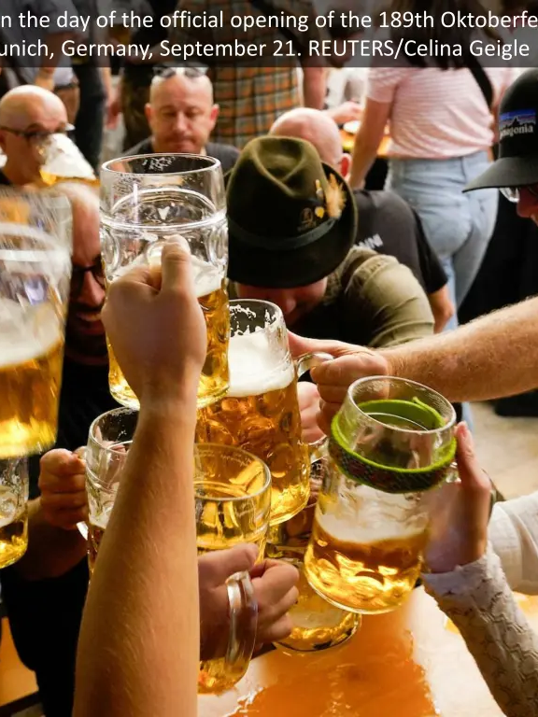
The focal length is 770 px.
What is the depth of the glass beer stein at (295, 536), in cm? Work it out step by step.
Edges: (312, 461), (354, 633)
Actual span: about 23.5 cm
Span in the image = sqrt((354 - 312)^2 + (633 - 461)^2) = 177 px
Depth = focal length * actual span / span in the image = 770 * 23.5 / 177 = 102.2 cm
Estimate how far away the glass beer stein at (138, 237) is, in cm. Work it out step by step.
Edges: (132, 155), (136, 407)
Actual span: about 24.3 cm
Span in the image = sqrt((136 - 132)^2 + (407 - 155)^2) = 252 px
Depth = focal length * actual span / span in the image = 770 * 24.3 / 252 = 74.2 cm
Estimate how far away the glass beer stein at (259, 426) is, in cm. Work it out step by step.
Edges: (262, 300), (272, 525)
Actual span: about 24.1 cm
Span in the image = sqrt((272 - 262)^2 + (525 - 300)^2) = 225 px
Depth = focal length * actual span / span in the image = 770 * 24.1 / 225 = 82.5 cm
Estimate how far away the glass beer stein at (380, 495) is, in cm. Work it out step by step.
Edges: (411, 380), (341, 608)
Actual span: about 23.6 cm
Span in the image = sqrt((411 - 341)^2 + (608 - 380)^2) = 239 px
Depth = focal length * actual span / span in the image = 770 * 23.6 / 239 = 76.0 cm
